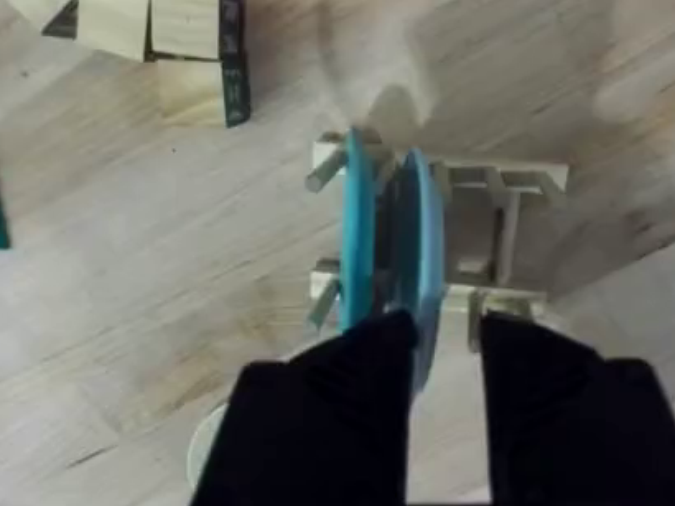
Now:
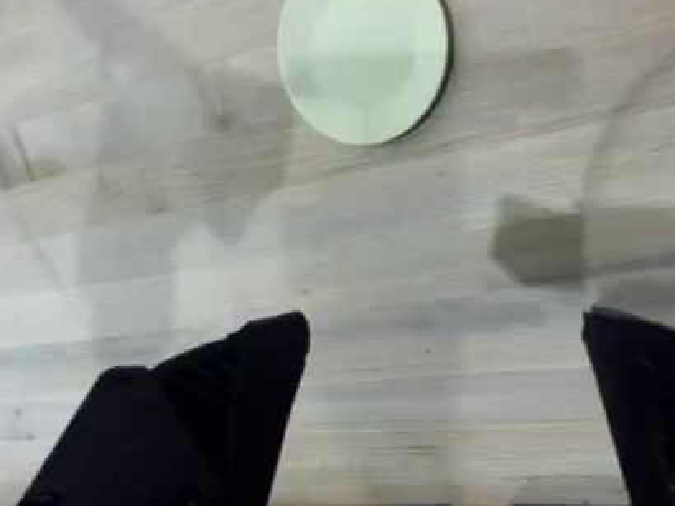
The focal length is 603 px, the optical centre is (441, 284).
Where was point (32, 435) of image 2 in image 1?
out of view
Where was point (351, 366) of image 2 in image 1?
out of view
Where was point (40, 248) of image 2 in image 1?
out of view
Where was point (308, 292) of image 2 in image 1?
out of view
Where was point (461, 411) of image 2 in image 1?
out of view
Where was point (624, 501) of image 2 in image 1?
out of view
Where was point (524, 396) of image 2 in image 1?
out of view
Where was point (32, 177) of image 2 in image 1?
out of view
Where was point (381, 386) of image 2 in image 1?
out of view
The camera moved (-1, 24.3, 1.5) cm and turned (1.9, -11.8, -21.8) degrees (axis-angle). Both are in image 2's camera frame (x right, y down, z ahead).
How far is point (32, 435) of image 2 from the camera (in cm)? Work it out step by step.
In image 1: out of view, so can't triangulate
Estimated depth ≈ 57.4 cm
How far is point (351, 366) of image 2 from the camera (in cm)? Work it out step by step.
In image 1: out of view, so can't triangulate
Estimated depth ≈ 43.5 cm
